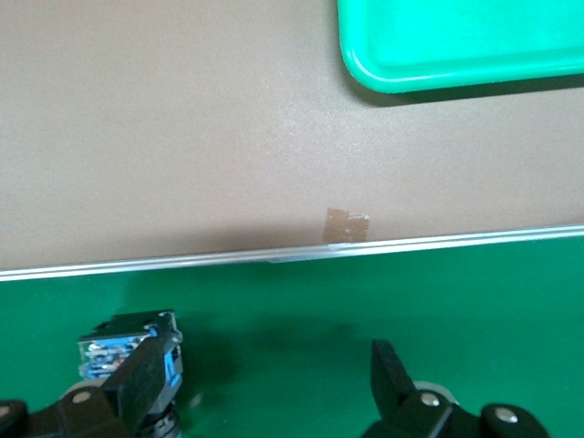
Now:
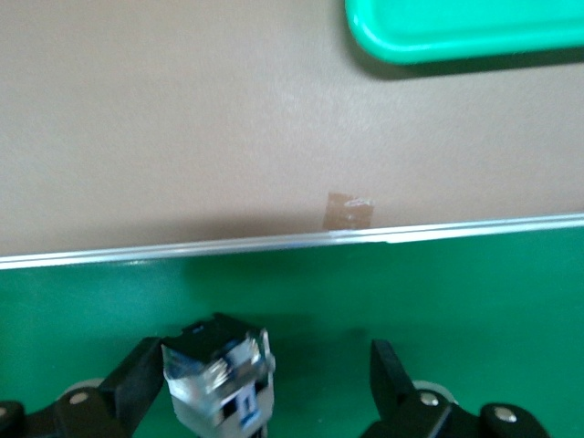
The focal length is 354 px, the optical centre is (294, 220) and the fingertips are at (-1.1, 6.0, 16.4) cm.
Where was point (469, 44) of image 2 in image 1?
[451, 76]
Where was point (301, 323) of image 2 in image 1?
[301, 326]
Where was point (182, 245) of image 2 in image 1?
[193, 258]
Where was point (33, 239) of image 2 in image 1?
[52, 252]
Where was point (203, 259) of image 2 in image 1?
[212, 269]
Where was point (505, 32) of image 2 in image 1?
[484, 65]
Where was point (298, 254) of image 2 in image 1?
[300, 264]
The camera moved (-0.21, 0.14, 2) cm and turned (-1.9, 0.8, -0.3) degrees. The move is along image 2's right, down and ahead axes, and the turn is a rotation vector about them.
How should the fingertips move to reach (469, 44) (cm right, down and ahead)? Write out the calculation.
In image 1: (451, 76)
Lens distortion: small
With the camera's turn undone = (451, 76) rotated by (1.9, -0.8, 0.3) degrees = (448, 64)
Disparity in x = 448 - 469 = -21 px
Pixels from centre = 448 - 294 = 154 px
Depth = (focal length * move right - pixels from centre * move ahead) / disparity = (354 * (-0.21) - 154 * 2) / (-21) = (-74.34 - 308) / (-21) = -382.34 / (-21) = 18.2 cm
Right of the camera ≈ 9.1 cm
Down from the camera ≈ -9.2 cm
Offset = (right, down, depth) - fingertips = (9.1, -9.2, 18.2) - (-1.1, 6.0, 16.4) = (10.2, -15.2, 1.8) cm
Between the fingers? no
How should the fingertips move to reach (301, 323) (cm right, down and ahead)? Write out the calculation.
In image 1: (301, 326)
Lens distortion: small, but the point shifts too little to triangulate reliably
Estimated depth ≈ 15.6 cm
Right of the camera = (x - centre x) * depth / focal length = (301 - 294) * 15.6 / 354 = 0.3 cm
Down from the camera = (y - centre y) * depth / focal length = (323 - 220) * 15.6 / 354 = 4.5 cm
Offset = (right, down, depth) - fingertips = (0.3, 4.5, 15.6) - (-1.1, 6.0, 16.4) = (1.4, -1.5, -0.8) cm
Between the fingers? maybe
